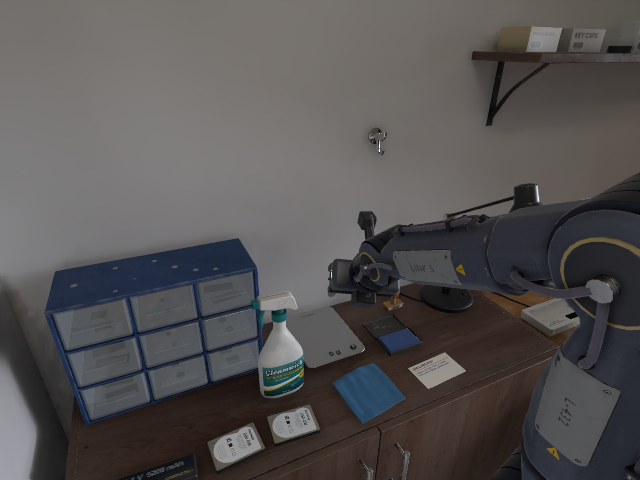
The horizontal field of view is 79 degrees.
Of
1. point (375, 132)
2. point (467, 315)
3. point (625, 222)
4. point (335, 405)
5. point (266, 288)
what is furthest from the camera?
point (467, 315)

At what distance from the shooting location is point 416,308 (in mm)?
1233

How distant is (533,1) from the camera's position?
1.11m

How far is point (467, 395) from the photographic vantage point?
934 mm

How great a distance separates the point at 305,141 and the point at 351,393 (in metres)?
0.62

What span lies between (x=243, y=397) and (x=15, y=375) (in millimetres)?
465

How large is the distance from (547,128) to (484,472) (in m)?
1.14

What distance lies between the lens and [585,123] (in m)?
1.43

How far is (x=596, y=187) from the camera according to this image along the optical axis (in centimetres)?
163.0

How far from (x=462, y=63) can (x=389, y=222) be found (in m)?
0.49

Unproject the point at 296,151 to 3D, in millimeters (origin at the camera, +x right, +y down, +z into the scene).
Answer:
(-59, -224, 988)

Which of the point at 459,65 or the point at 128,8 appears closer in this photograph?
the point at 128,8

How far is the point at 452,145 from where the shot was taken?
1200 mm

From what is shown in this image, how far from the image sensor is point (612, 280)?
22.0 cm

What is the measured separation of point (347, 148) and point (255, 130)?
0.849 feet

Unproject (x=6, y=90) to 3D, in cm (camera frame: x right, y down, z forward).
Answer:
(-56.2, -26.8, 70.0)

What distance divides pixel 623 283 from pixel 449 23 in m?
1.01

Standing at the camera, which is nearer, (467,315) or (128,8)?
(128,8)

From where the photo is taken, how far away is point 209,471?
29.71 inches

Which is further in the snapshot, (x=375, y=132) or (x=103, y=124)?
(x=375, y=132)

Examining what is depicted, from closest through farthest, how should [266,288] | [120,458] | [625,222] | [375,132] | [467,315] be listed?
[625,222] → [120,458] → [375,132] → [266,288] → [467,315]

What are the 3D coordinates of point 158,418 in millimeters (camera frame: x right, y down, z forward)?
(-355, 393, 860)

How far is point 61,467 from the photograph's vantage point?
0.95m
